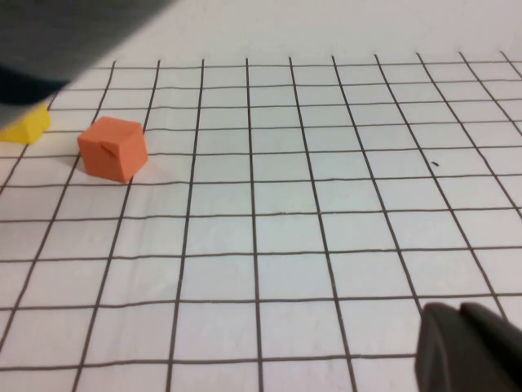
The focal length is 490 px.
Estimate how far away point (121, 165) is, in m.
0.32
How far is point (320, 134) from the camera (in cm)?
37.5
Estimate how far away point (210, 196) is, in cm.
32.3
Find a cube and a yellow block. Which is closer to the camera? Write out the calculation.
Cube: pixel (112, 150), depth ≈ 31.8 cm
Yellow block: pixel (26, 131), depth ≈ 35.4 cm
Comparison: 31.8 < 35.4
Closer: cube
